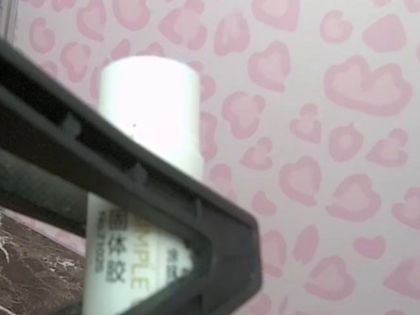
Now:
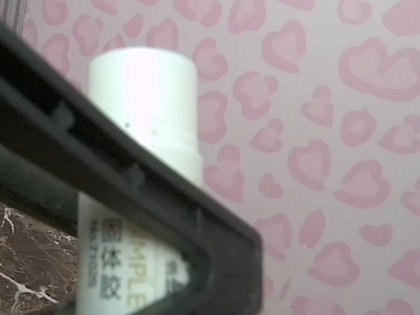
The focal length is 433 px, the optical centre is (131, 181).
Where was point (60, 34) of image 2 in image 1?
[49, 61]
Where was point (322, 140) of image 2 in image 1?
[312, 156]
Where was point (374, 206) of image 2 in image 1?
[366, 219]
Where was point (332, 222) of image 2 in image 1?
[325, 237]
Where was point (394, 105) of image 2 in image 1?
[380, 119]
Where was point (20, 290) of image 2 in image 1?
out of view
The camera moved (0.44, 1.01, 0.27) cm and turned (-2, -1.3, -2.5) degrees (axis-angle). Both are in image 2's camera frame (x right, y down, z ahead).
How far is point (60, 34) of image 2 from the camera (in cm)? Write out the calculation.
Same point in image 1: (49, 61)
Lens distortion: small, but non-square pixels can throw off triangulation
Depth: about 76.1 cm
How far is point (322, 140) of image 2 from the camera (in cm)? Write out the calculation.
Same point in image 1: (312, 156)
Lens distortion: small
Corrected for the turn = (312, 156) rotated by (2, 1.3, 2.5) degrees = (325, 149)
Shift in y = 149 - 140 = 9 px, too small to triangulate
Depth: about 58.4 cm
